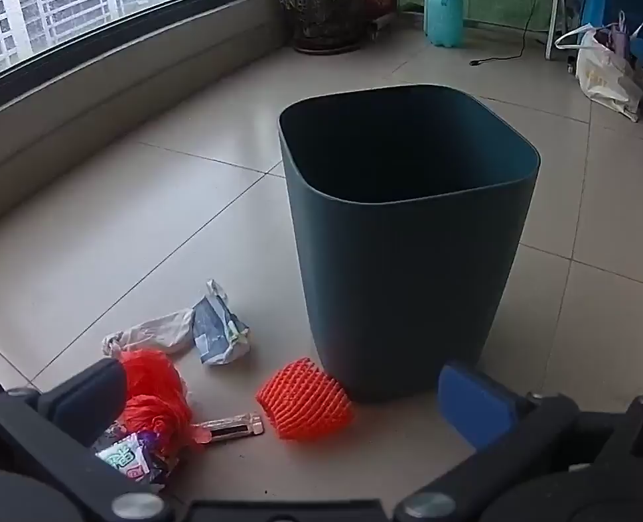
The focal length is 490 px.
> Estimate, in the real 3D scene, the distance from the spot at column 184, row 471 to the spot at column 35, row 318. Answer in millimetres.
385 mm.
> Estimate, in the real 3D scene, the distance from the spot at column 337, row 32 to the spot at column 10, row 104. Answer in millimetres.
1070 mm.
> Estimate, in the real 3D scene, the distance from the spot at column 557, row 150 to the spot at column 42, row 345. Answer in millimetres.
1084 mm.
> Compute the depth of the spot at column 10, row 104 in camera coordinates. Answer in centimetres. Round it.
87 cm.
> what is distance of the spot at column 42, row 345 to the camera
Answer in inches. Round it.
25 in.
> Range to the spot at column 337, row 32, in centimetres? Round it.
152 cm.
